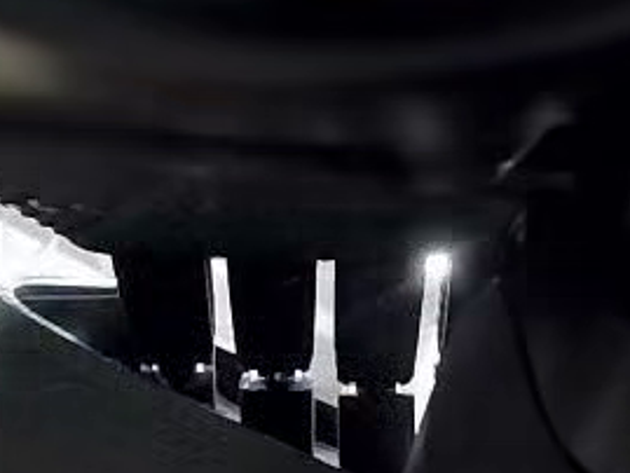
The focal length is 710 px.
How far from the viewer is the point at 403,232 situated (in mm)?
71

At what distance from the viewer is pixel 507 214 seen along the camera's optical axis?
6.6 centimetres

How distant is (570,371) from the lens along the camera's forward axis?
5.9 centimetres

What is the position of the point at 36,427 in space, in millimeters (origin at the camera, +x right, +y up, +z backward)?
(-43, -29, -106)

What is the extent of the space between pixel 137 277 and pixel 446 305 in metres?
0.049

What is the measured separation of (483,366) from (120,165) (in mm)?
38

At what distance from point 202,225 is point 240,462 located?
3.6cm

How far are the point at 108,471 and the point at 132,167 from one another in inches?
2.24

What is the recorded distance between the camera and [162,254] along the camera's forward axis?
88 mm

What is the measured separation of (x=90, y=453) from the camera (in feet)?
0.338

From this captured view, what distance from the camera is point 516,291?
6.3 centimetres

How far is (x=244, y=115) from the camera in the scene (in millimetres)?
61

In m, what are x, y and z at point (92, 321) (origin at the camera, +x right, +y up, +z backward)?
(-0.037, -0.014, -0.116)

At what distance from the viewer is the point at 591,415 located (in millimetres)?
58

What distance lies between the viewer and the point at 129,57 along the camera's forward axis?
59 mm

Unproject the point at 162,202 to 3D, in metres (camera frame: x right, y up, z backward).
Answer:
(-0.015, 0.003, -0.070)
